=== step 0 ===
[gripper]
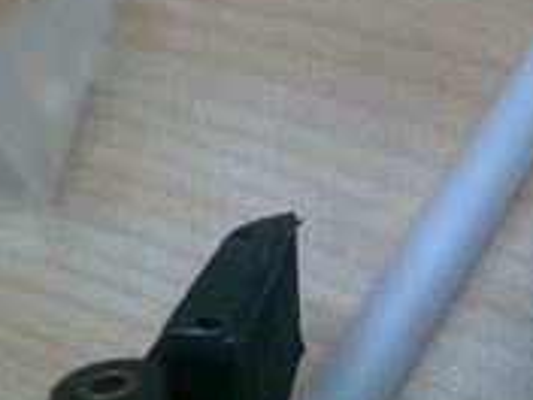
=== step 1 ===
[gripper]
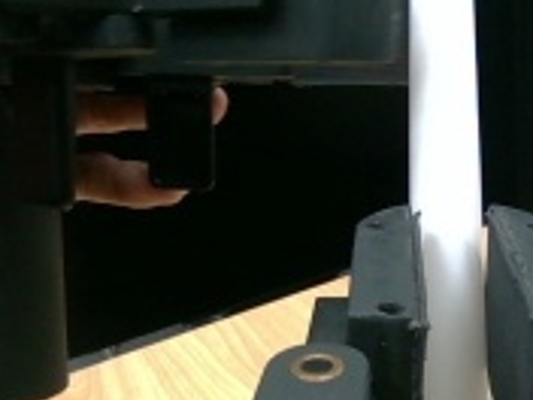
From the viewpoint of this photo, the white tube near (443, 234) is 0.093 m away.
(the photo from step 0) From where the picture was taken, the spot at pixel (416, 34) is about 0.141 m away.
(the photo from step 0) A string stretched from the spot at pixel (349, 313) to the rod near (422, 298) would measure 0.016 m.
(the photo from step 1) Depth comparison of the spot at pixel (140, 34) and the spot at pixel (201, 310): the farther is the spot at pixel (201, 310).
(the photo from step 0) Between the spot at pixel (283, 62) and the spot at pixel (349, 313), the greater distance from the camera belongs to the spot at pixel (283, 62).
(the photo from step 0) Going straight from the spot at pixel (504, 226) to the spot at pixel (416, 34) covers 0.048 m.
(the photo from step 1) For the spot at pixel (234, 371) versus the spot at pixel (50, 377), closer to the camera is the spot at pixel (50, 377).
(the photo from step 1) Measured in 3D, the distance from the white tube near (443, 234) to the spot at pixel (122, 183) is 0.134 m.
